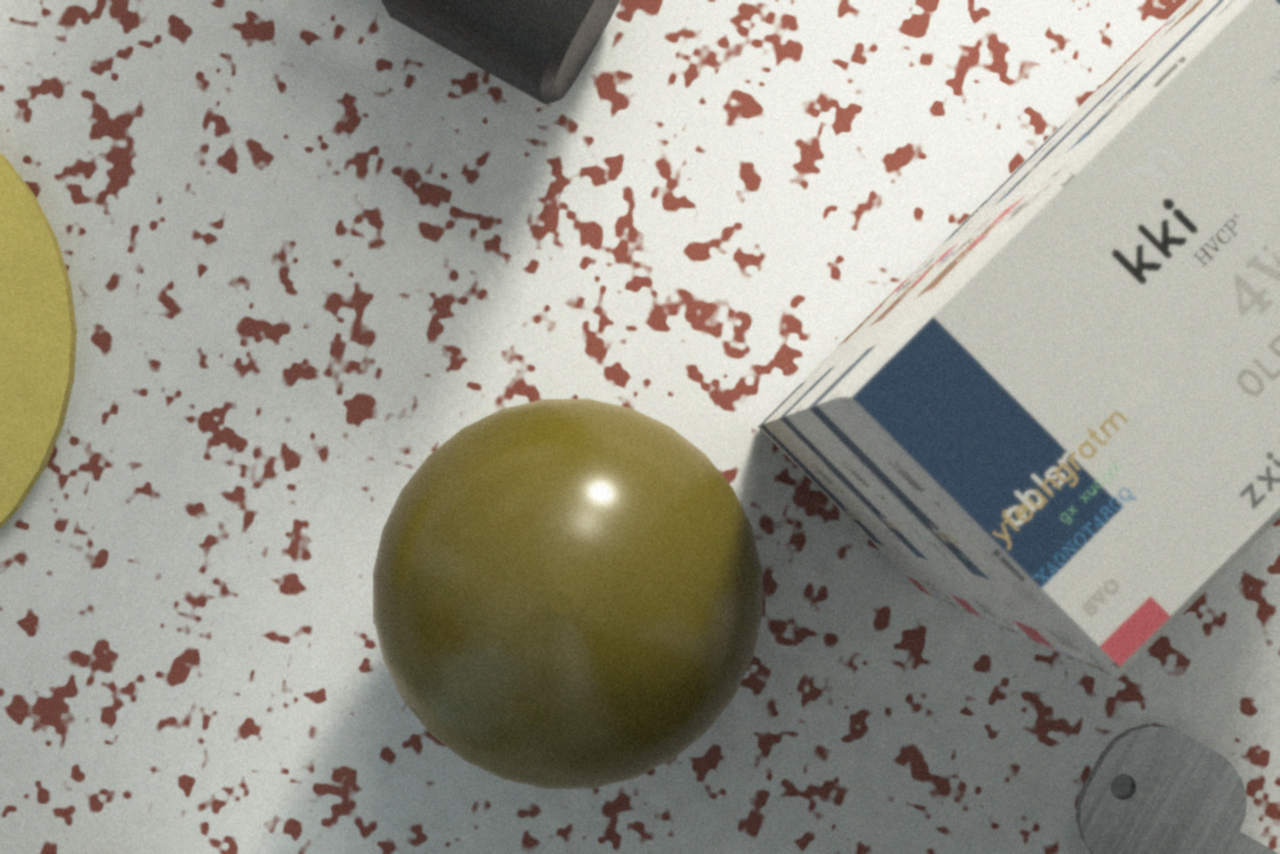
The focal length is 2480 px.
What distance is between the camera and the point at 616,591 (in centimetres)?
33.2

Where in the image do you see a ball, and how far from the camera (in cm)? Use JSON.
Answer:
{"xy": [567, 593], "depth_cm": 33.1}

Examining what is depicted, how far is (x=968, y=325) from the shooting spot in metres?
0.227

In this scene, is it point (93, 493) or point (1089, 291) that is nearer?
point (1089, 291)

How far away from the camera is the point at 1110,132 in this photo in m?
0.228

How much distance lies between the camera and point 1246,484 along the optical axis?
0.745 ft

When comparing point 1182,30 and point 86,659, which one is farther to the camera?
point 86,659

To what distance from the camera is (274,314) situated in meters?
0.388

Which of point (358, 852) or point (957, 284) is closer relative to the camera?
point (957, 284)

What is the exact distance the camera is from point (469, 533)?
336 mm

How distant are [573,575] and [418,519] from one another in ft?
0.084

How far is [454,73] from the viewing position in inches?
15.31

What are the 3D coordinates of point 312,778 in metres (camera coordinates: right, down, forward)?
(-0.051, 0.055, 0.387)

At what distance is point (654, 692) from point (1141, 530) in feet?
0.398

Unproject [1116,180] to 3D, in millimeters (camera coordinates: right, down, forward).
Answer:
(44, -23, 228)

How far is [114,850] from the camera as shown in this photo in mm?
387

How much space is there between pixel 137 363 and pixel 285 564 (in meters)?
0.039
